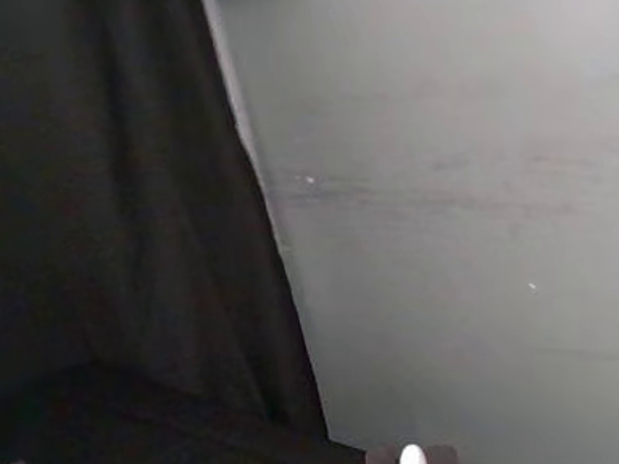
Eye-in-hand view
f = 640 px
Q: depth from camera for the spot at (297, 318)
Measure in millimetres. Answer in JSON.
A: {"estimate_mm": 1050}
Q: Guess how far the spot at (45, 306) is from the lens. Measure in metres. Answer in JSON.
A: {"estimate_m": 0.925}
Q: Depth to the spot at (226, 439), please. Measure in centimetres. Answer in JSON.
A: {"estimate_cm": 67.2}
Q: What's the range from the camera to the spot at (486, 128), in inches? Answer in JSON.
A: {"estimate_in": 28.6}
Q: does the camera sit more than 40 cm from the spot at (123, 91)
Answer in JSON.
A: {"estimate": true}
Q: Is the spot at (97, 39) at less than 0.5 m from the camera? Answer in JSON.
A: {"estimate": false}
